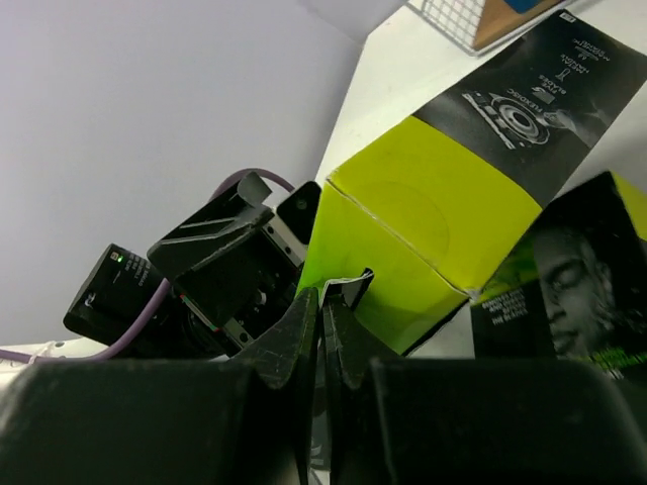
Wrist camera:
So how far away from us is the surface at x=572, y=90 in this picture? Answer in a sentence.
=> The picture puts the surface at x=572, y=90 at a depth of 15.4 centimetres.
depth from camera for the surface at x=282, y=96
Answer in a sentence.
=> The distance between the lens and the surface at x=282, y=96 is 79.6 centimetres.
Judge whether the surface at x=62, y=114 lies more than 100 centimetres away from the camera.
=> No.
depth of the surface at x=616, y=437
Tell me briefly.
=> The surface at x=616, y=437 is at a depth of 2.9 centimetres.
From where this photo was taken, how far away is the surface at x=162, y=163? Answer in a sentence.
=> Relative to the camera, the surface at x=162, y=163 sits at a depth of 71.7 centimetres.
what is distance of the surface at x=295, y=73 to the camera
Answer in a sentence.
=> Along the camera's viewing axis, the surface at x=295, y=73 is 80.4 centimetres out.
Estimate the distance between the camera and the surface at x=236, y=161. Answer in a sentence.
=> Measured from the camera, the surface at x=236, y=161 is 76.9 centimetres away.
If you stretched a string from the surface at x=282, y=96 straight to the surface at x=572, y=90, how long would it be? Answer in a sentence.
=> The vector from the surface at x=282, y=96 to the surface at x=572, y=90 has a length of 70.5 centimetres.
